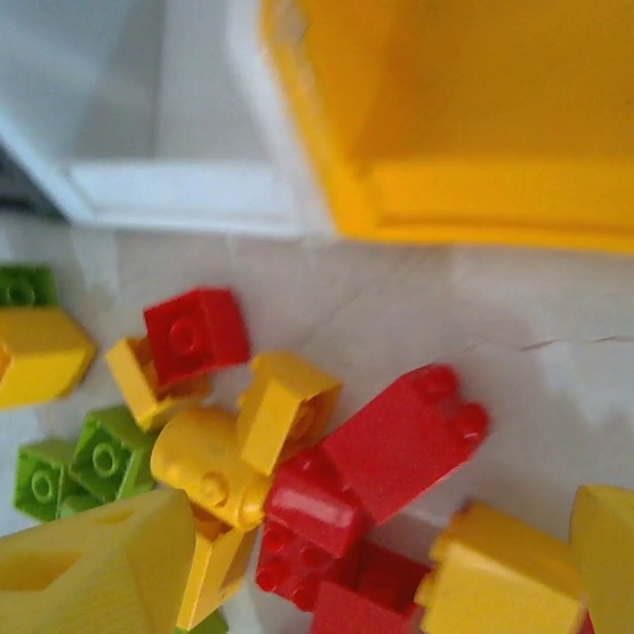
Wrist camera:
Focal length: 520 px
Q1. Is the orange-yellow plastic bin near (632, 126) left or right of the gripper, and by how much in m? A rough figure will do.
A1. Right by 0.08 m

Q2. What's the sideways correction so the jaws line up with the small red studded plastic brick near (308, 502) in m? A rough figure will do.
A2. Left by 0.02 m

Q3. What's the distance from my viewpoint to the small red studded plastic brick near (308, 502) in m? A rough figure will do.
A3. Approximately 0.17 m

Q4. Depth reading at the orange-yellow plastic bin near (632, 126) in m? A rough figure will do.
A4. Approximately 0.15 m

Q5. Looking at the gripper, is the red lego near (418, 429) off to its left or its right?
A5. Right

Q6. What distance along the pointing axis separates the jaws from the red lego near (418, 429) in m? A rough figure will do.
A6. Approximately 0.05 m

